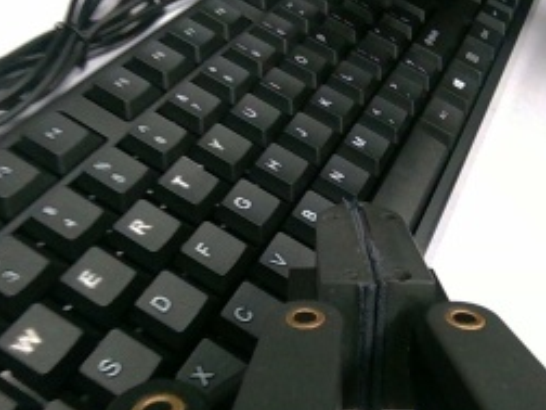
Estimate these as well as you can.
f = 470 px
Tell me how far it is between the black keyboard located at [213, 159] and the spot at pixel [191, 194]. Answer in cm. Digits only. 1.6
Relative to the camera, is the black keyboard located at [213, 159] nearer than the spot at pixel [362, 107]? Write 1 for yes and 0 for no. 1
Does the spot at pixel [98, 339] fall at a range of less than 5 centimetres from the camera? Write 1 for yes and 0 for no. 0
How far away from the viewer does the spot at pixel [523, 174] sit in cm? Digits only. 19.8
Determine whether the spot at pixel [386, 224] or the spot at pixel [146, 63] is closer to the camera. spot at pixel [386, 224]
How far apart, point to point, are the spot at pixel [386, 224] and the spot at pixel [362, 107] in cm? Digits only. 9.7
